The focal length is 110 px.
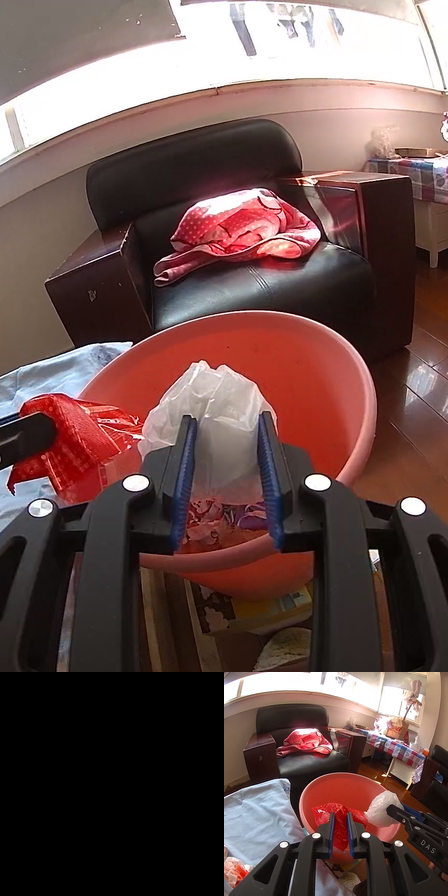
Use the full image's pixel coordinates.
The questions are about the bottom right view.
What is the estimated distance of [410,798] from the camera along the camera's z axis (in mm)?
1086

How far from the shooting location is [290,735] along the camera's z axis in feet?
2.320

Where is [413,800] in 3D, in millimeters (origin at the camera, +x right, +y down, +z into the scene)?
(977, 197, 1066)

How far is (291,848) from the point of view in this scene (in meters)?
0.065

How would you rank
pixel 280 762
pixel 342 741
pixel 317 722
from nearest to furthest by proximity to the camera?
1. pixel 280 762
2. pixel 342 741
3. pixel 317 722

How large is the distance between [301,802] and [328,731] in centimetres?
92.3

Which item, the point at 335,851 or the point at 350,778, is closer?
the point at 335,851

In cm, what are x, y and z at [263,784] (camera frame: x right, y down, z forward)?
(-20.9, 0.0, 25.8)

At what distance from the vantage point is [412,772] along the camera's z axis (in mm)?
1115

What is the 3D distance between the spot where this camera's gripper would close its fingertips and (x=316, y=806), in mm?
145

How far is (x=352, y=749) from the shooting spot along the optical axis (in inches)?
32.13

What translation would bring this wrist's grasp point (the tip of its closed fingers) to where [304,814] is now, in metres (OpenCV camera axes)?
(-0.063, 0.015, 0.056)

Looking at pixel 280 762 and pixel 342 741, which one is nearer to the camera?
pixel 280 762

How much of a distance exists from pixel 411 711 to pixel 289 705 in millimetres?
2011

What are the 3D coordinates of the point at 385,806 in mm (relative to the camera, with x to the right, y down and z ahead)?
(76, 34, 150)

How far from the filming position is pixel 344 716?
146.0cm

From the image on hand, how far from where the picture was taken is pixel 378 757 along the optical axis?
75.01 inches

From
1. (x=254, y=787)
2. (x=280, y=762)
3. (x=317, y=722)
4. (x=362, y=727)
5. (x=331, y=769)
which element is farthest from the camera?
(x=362, y=727)

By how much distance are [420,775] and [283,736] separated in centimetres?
148.9

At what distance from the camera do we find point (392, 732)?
1367mm

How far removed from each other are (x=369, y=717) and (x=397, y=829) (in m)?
2.223

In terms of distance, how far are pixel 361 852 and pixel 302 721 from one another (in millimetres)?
1148

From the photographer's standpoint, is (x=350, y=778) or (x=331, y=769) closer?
(x=350, y=778)

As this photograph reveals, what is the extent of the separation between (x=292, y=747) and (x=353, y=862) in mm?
822

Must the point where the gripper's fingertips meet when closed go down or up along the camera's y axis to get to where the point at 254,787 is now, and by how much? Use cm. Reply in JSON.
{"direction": "up", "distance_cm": 3.4}

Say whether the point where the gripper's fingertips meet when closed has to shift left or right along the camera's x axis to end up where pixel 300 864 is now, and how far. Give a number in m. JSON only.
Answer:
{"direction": "left", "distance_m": 0.027}

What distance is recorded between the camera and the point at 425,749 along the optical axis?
1.077 meters
